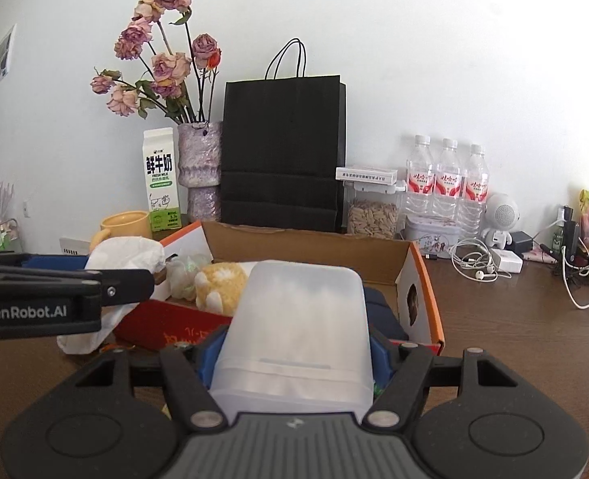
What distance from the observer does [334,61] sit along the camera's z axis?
58.9cm

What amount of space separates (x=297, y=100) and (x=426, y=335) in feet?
1.583

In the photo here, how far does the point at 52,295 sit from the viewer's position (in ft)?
0.241

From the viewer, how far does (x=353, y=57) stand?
574mm

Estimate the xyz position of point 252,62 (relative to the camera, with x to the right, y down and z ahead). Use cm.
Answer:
(-10.1, -43.0, 63.8)

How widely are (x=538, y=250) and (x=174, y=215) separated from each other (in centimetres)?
85.6

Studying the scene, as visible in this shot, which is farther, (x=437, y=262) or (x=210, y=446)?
(x=437, y=262)

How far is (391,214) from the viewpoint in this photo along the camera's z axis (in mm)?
547

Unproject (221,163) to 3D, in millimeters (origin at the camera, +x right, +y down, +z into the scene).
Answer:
(-159, -166, 631)

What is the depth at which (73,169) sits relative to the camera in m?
0.921

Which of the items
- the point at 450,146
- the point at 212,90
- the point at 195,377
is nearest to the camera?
the point at 195,377

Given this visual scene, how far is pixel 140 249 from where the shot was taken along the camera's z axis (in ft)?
0.560

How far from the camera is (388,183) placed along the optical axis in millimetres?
469

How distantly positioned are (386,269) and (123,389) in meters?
0.392

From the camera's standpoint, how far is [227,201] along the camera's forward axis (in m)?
0.648

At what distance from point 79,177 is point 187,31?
2.260ft

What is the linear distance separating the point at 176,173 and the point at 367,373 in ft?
2.092

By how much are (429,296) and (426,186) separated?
1.269ft

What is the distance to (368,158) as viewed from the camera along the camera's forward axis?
0.640 meters

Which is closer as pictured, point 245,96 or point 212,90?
point 245,96

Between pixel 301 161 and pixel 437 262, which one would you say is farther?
pixel 301 161

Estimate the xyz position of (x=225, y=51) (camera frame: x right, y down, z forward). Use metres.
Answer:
(-0.174, -0.480, 0.644)

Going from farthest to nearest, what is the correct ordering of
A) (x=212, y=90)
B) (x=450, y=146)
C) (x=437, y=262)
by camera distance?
(x=212, y=90) → (x=450, y=146) → (x=437, y=262)
